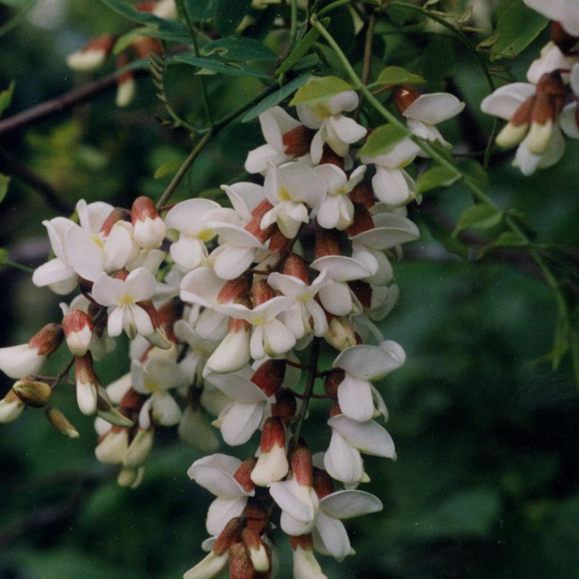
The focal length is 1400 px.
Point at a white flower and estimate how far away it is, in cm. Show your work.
Location: (361, 375)
Opposite edges: (348, 416), (385, 340)
Apparent span = √((385 − 348)² + (416 − 340)²) = 85 px
True span ≈ 2.2 cm
Distance from the camera = focal length × true span ÷ apparent span = 1400 × 2.2 ÷ 85 = 36.2 cm
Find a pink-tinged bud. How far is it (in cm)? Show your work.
Location: (271, 454)
Opposite edges: (266, 484), (275, 418)
Apparent span = √((275 − 266)² + (484 − 418)²) = 67 px
True span ≈ 1.7 cm
Distance from the camera = focal length × true span ÷ apparent span = 1400 × 1.7 ÷ 67 = 35.5 cm
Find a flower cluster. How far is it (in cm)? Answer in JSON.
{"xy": [246, 331], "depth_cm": 34.8}
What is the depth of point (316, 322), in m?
0.346
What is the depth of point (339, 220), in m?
0.347
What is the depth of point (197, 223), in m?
0.364
